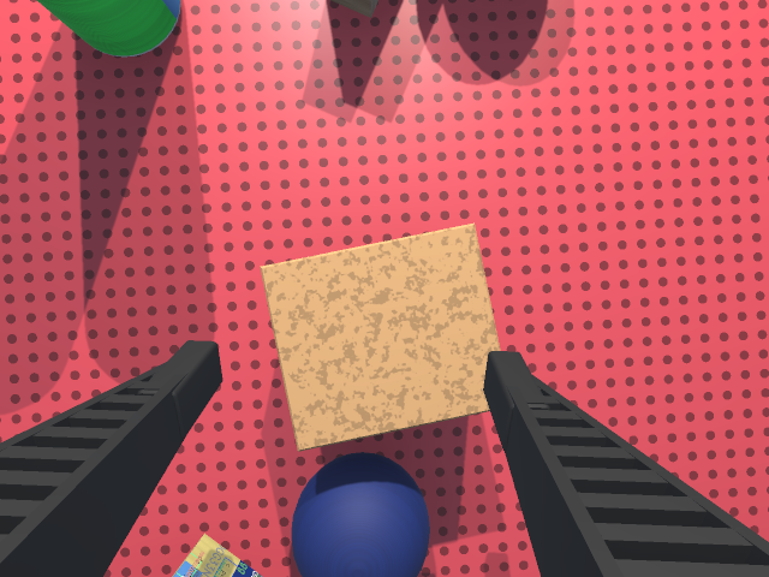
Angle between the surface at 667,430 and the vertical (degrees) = 90
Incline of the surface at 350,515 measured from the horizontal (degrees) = 36
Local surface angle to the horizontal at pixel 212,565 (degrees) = 90
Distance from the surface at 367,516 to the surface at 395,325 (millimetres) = 71
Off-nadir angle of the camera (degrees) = 1
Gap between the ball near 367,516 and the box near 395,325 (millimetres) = 18
